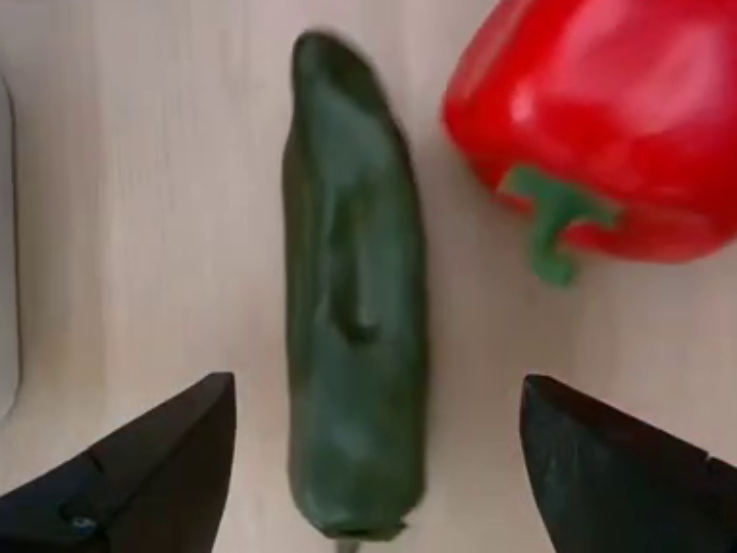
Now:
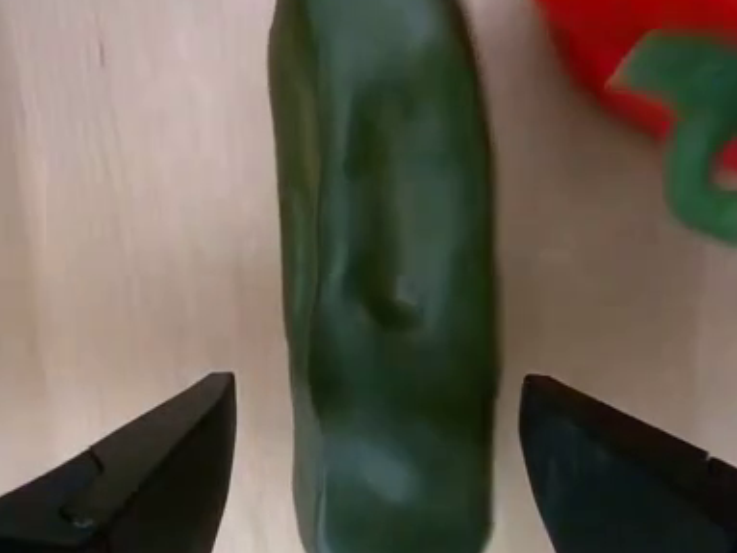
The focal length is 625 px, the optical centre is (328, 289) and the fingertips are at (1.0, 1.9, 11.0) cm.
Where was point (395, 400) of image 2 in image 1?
[360, 392]
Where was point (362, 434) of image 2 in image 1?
[335, 417]
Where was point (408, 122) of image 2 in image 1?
[369, 216]
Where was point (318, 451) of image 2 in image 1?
[306, 432]
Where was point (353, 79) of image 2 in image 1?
[336, 187]
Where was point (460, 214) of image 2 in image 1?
[403, 271]
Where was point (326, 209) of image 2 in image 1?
[316, 266]
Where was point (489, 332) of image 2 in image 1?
[424, 345]
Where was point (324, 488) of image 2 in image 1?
[308, 453]
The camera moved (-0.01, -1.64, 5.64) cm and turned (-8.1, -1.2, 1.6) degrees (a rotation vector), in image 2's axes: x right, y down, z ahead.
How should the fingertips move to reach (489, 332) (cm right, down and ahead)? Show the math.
Same point in image 1: (424, 345)
Lens distortion: small
With the camera's turn undone = (424, 345) rotated by (8.1, 1.2, -1.6) degrees = (438, 254)
Shift in y = 254 - 332 = -78 px
Pixels from centre = 254 - 289 = -35 px
Depth = (focal length * move down - pixels from centre * move ahead) / shift = (625 * (-1.64) - (-35) * 5.64) / (-78) = (-1025 - (-197.4)) / (-78) = -827.6 / (-78) = 10.6 cm
Right of the camera = (x - centre x) * depth / focal length = (489 - 328) * 10.6 / 625 = 2.7 cm
Down from the camera = (y - centre y) * depth / focal length = (332 - 289) * 10.6 / 625 = 0.7 cm
From the fingertips = (right, down, depth) - fingertips = (2.7, 0.7, 10.6) - (1.0, 1.9, 11.0) = (1.7, -1.2, -0.4) cm
If I closed now, would that point be between the fingertips? maybe
